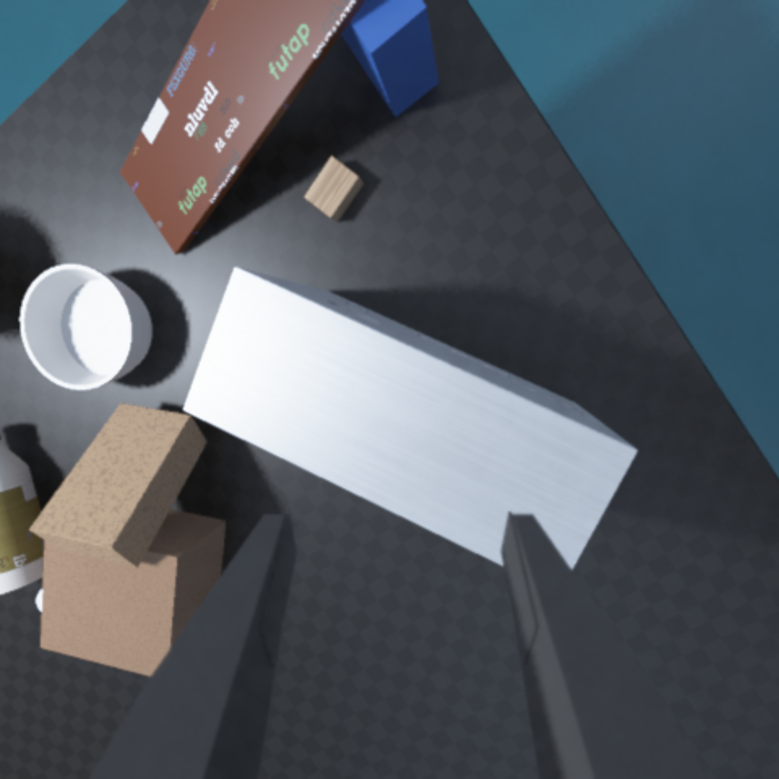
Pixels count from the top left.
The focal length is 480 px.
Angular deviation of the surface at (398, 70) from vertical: 0°
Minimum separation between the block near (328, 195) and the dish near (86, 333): 14.7 cm
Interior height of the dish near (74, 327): 2.6 cm
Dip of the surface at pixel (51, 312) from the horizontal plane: 74°
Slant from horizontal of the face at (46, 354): 80°
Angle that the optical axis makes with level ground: 77°
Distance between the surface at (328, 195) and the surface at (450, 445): 20.7 cm
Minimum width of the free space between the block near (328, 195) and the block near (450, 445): 4.8 cm
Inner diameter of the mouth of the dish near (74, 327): 8.4 cm
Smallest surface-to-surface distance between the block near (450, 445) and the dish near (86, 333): 10.9 cm
